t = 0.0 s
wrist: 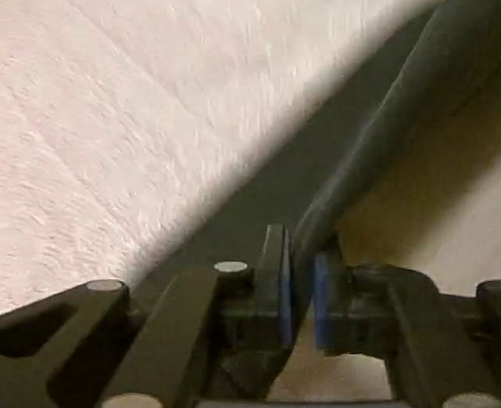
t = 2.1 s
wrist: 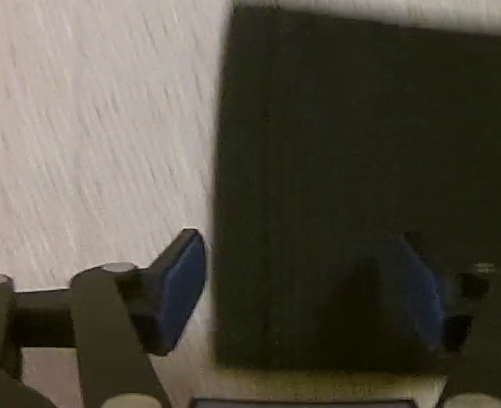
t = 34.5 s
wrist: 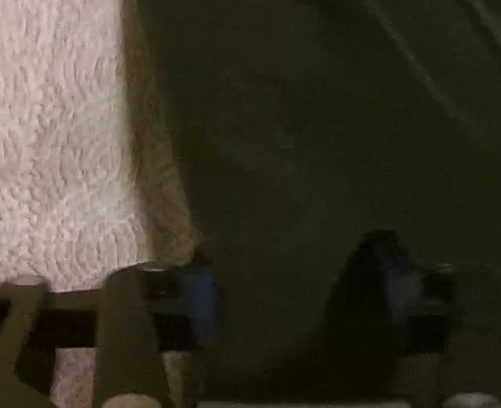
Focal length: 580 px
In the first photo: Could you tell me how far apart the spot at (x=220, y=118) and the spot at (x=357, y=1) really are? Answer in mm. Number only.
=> 89
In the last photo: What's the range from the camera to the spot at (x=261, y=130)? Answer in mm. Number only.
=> 160
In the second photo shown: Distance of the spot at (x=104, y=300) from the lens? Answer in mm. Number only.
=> 94
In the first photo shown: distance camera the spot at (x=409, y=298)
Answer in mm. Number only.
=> 97
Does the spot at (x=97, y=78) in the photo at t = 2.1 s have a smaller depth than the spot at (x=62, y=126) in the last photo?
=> no
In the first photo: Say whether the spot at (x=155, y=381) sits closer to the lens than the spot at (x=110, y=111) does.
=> yes
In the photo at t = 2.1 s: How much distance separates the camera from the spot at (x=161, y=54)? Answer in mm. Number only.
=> 194
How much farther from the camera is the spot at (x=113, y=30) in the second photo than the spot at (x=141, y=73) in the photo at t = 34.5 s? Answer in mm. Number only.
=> 36
